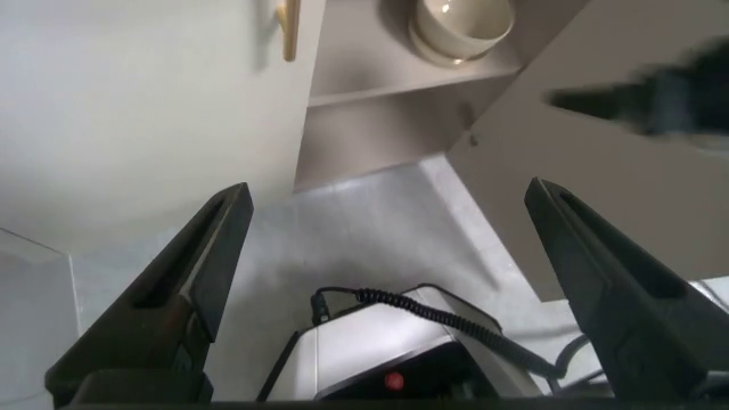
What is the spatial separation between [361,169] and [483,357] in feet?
1.315

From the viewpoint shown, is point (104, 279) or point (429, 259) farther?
point (429, 259)

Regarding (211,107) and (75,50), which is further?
(211,107)

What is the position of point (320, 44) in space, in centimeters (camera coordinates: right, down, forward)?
(-5.4, -21.1, 47.5)

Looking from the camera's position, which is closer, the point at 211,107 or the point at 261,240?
the point at 211,107

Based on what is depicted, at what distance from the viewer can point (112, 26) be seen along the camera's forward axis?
0.854 ft

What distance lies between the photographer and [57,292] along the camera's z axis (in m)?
0.624

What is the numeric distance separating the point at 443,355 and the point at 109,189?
530 millimetres

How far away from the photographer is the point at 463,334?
597mm

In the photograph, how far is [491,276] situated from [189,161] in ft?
2.418

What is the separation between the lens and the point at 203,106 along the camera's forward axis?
0.379m

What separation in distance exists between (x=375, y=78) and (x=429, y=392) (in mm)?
469

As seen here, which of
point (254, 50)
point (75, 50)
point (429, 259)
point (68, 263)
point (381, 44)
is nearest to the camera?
point (75, 50)

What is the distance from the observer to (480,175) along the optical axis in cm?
74.8

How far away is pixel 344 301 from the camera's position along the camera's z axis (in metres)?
0.801

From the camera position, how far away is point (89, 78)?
29.5 cm

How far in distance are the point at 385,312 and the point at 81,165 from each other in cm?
43.8

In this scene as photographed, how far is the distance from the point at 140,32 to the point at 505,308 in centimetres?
89.1

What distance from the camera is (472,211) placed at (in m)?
0.962

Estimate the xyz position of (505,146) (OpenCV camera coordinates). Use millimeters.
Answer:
(253, -112, 656)

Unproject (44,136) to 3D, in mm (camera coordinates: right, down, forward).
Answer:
(-295, -68, 341)

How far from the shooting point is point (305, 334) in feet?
1.825

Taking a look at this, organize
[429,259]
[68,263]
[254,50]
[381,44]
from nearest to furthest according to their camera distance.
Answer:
[254,50]
[381,44]
[68,263]
[429,259]
